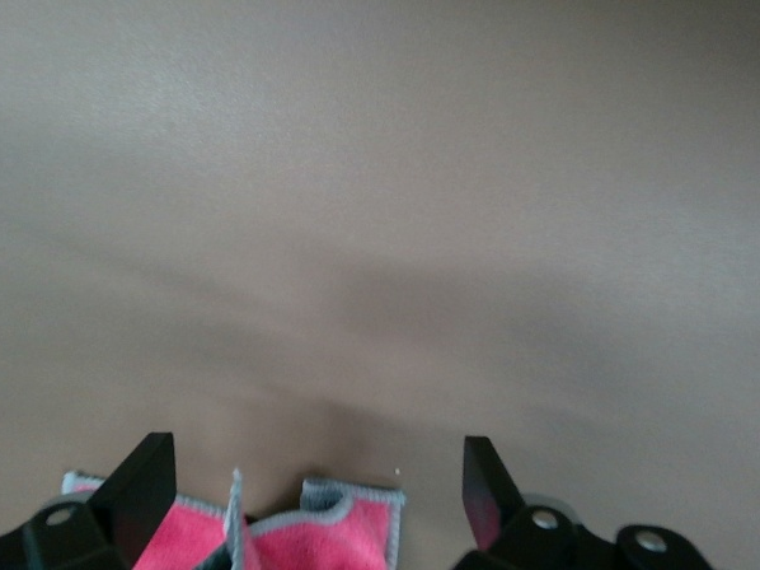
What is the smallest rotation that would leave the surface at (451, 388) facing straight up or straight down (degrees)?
0°
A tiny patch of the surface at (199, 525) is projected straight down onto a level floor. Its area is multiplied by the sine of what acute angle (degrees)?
78°
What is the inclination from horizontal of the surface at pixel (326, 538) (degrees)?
22°
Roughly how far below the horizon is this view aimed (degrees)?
81°
